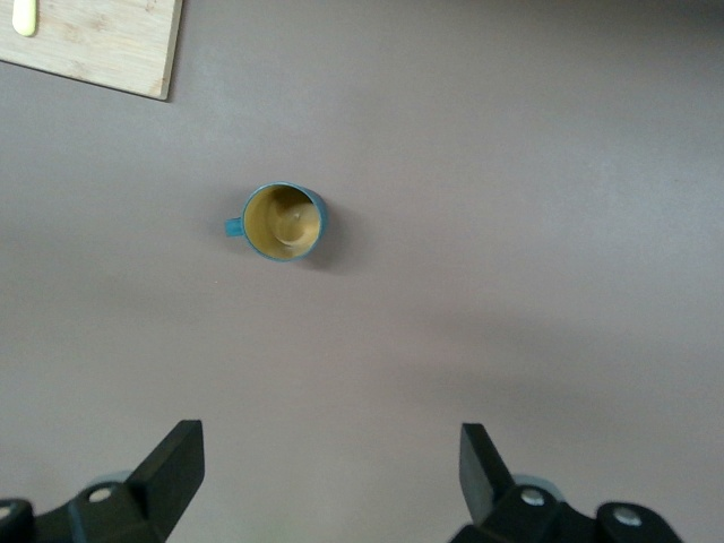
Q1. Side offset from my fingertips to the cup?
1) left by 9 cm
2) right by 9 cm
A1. 1) left by 9 cm

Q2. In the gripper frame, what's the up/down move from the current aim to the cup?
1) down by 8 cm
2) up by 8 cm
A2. 2) up by 8 cm

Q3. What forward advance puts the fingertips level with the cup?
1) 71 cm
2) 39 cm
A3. 2) 39 cm

